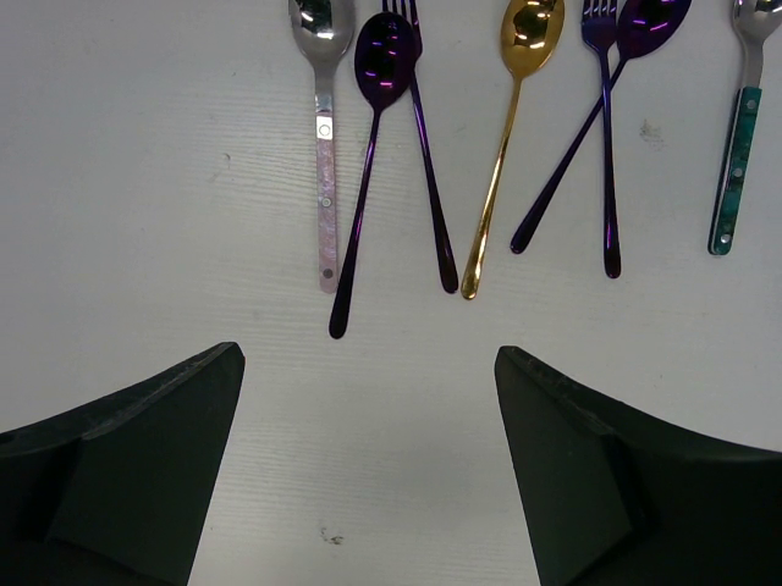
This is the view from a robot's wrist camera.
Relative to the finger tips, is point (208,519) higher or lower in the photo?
Lower.
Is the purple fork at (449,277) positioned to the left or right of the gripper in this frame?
Right.
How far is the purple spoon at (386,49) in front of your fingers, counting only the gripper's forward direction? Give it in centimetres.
22.2 centimetres.
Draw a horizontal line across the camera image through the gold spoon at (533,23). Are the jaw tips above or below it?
Below.
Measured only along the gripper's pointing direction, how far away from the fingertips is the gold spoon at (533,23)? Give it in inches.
9.6 inches.
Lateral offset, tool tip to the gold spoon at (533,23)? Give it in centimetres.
Right by 9.7 centimetres.
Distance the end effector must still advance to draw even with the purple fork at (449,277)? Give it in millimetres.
135 millimetres.
